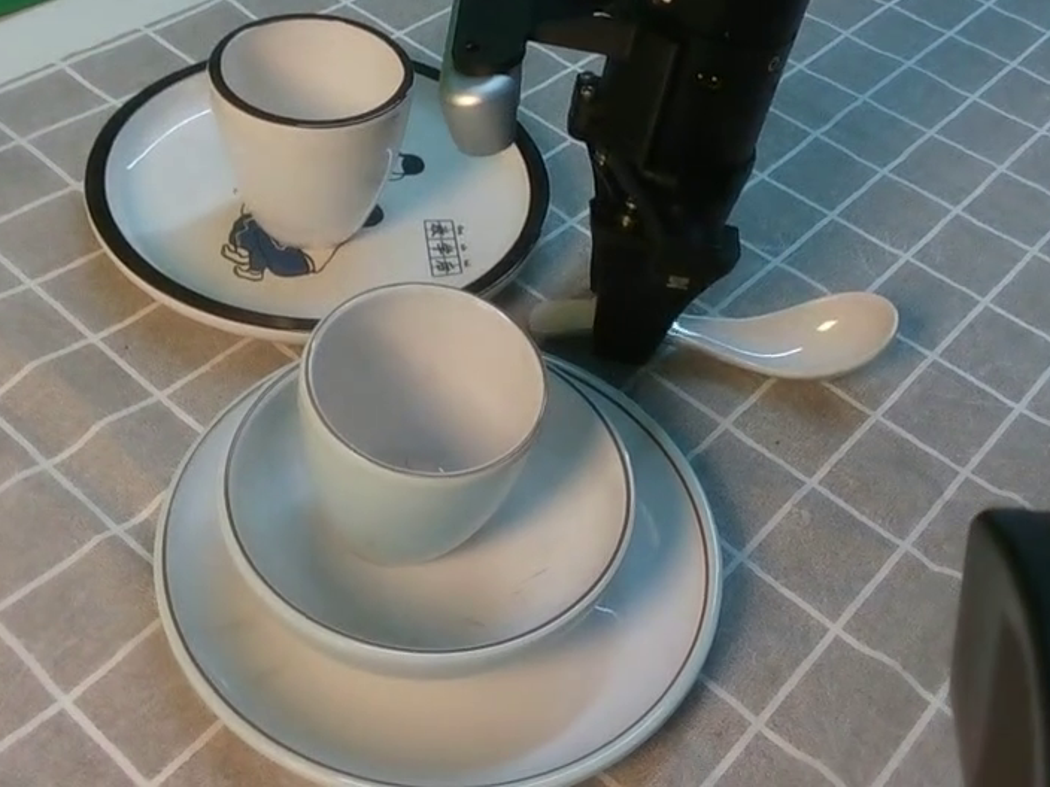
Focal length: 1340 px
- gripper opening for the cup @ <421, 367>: 6.9 cm
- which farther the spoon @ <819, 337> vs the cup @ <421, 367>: the spoon
